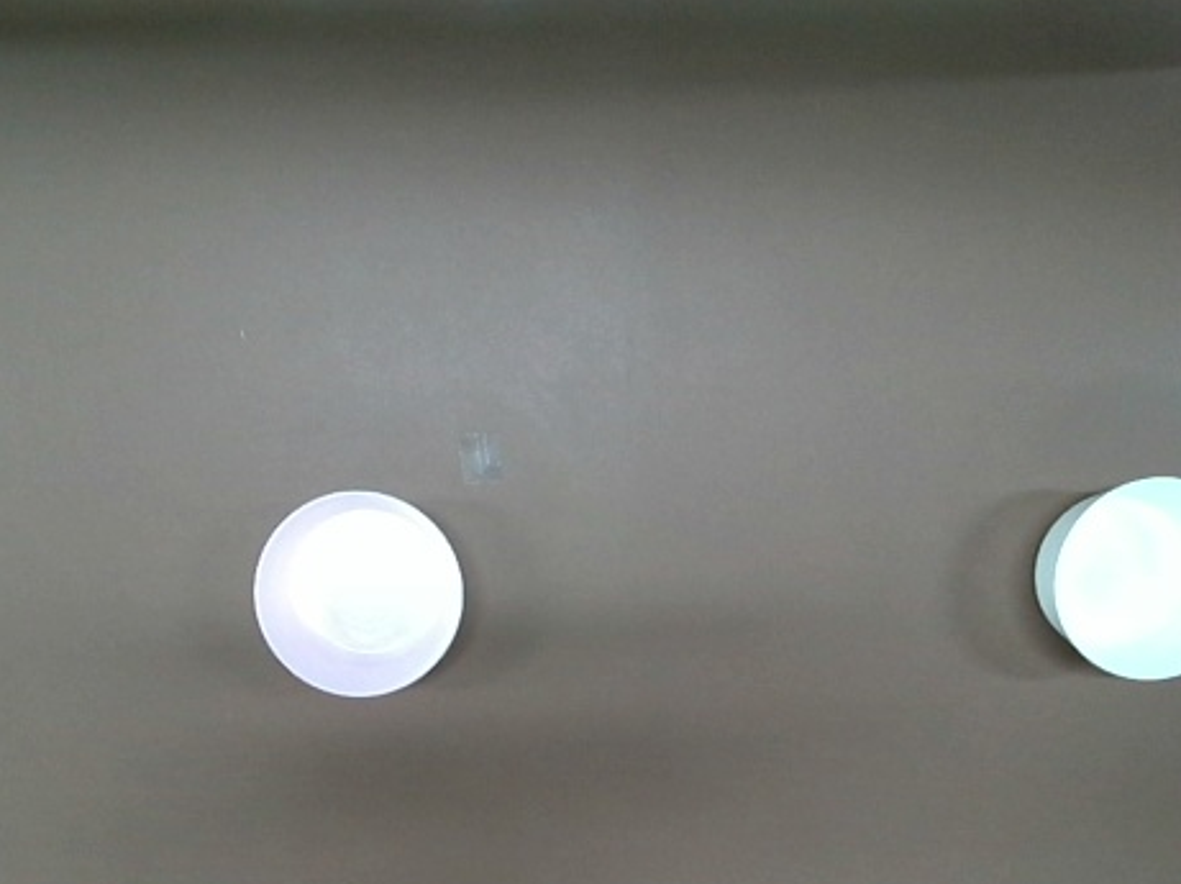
Which of the image's two halves, left or right, should you print if you want the white bowl at pixel (1148,580) in the print? right
With sorted(objs, key=lambda o: -o.x), would the white bowl at pixel (1148,580) appear after or before a detection at the image's centre column? before
